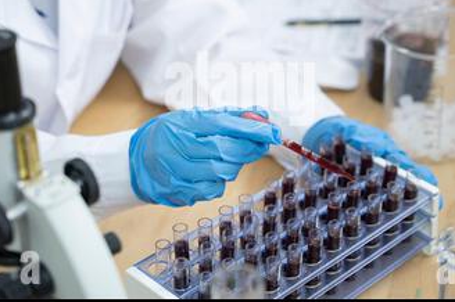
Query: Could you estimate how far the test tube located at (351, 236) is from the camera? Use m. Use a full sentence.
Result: The distance from the camera to the test tube located at (351, 236) is 1.30 m.
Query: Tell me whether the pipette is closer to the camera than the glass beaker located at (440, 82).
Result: yes
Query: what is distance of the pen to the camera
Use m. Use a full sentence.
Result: The depth of the pen is 1.76 m.
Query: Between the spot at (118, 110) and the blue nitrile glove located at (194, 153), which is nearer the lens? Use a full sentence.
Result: Measured from the camera, the closer of the blue nitrile glove located at (194, 153) and the spot at (118, 110) is the blue nitrile glove located at (194, 153).
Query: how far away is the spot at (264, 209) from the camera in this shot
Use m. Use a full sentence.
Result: The range from the camera to the spot at (264, 209) is 1.32 m.
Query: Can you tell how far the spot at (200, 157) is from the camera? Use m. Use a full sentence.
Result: The camera sees the spot at (200, 157) at a depth of 1.31 m.
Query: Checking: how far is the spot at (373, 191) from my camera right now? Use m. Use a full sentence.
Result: In camera coordinates, the spot at (373, 191) has a depth of 1.34 m.
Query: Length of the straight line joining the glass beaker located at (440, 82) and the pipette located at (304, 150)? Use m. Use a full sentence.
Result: The distance from the glass beaker located at (440, 82) to the pipette located at (304, 150) is 0.29 m.
